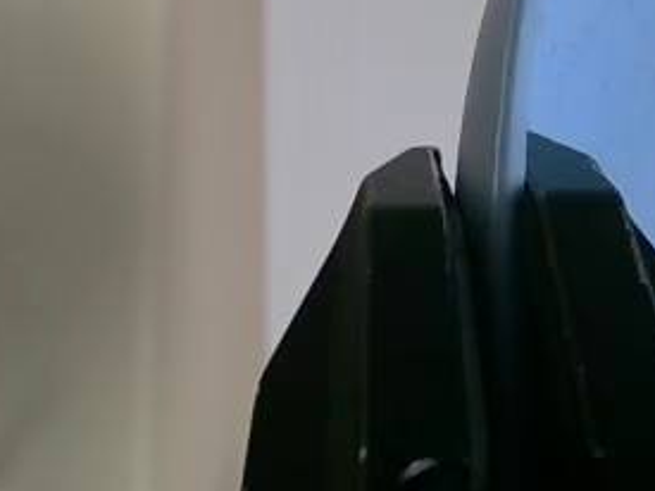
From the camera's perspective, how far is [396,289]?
7.0 centimetres

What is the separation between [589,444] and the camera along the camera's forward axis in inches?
2.42

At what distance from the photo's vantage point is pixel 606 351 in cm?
6.6

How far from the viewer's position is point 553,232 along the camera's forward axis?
72 mm

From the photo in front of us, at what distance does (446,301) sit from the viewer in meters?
0.07

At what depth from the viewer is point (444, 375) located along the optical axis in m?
0.07

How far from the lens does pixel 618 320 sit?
0.07 metres

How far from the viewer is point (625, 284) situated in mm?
69

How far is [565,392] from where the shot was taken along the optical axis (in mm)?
65
